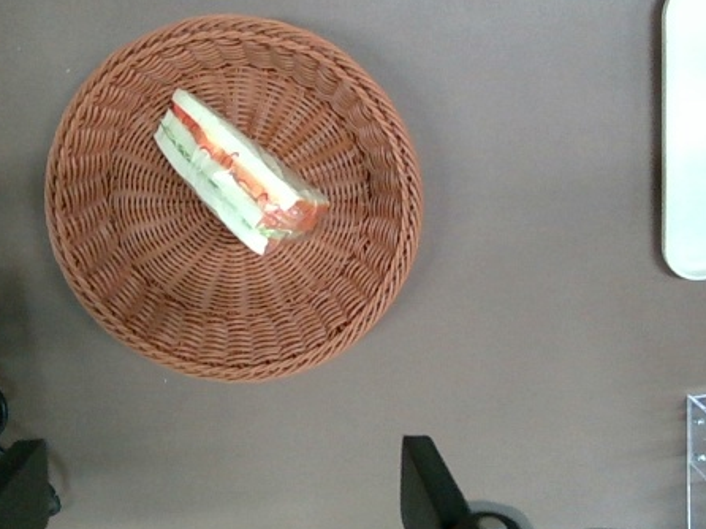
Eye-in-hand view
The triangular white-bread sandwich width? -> 5.3 cm
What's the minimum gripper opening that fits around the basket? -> 29.0 cm
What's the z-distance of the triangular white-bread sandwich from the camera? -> 41.1 cm
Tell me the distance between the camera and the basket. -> 53.1 cm
